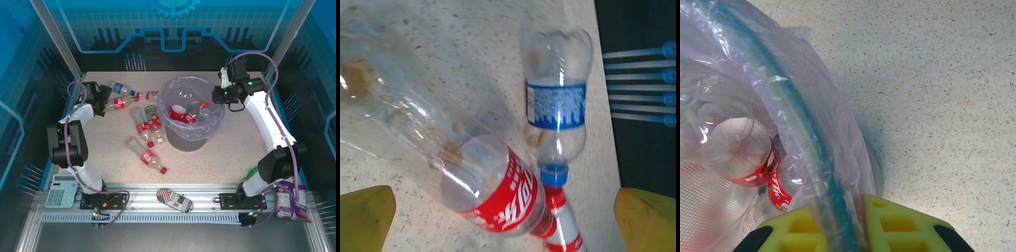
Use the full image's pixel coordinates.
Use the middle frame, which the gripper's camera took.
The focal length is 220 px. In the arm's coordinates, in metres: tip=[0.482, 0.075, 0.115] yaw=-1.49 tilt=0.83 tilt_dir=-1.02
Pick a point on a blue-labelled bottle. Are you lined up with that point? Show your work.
Blue-labelled bottle: pixel (557, 103)
Where the gripper would land if lowered straight down: (412, 151)
Gap right in the image ≈ 0.111 m
Gap up in the image ≈ 0.032 m
Image right, in the arm's axes = (cos(yaw), sin(yaw)) = (cos(-1.49), sin(-1.49)) = (0.081, -0.997)
Image up, in the arm's axes = (-sin(yaw), cos(yaw)) = (0.997, 0.081)
Move = gap right × image right + gap up × image up = 0.111 × (0.081, -0.997) + 0.032 × (0.997, 0.081) = (0.041, -0.108) m
Target = tip + move = (0.482, 0.075) + (0.041, -0.108) = (0.523, -0.033) m
Distance to move = √(0.041² + (-0.108)²) = 0.116 m
Lined up (within 0.02 m)? 0.116 ≥ 0.02, so no
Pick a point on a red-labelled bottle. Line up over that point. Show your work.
Red-labelled bottle: pixel (501, 194)
Where the gripper would land if lowered straight down: (412, 151)
Gap right in the image ≈ 0.032 m
Gap up in the image ≈ -0.023 m
Image right, in the arm's axes = (cos(yaw), sin(yaw)) = (cos(-1.49), sin(-1.49)) = (0.081, -0.997)
Image up, in the arm's axes = (-sin(yaw), cos(yaw)) = (0.997, 0.081)
Move = gap right × image right + gap up × image up = 0.032 × (0.081, -0.997) + (-0.023) × (0.997, 0.081) = (-0.020, -0.034) m
Target = tip + move = (0.482, 0.075) + (-0.020, -0.034) = (0.462, 0.041) m
Distance to move = √((-0.020)² + (-0.034)²) = 0.039 m
Lined up already (within 0.02 m)? 0.039 ≥ 0.02, so no
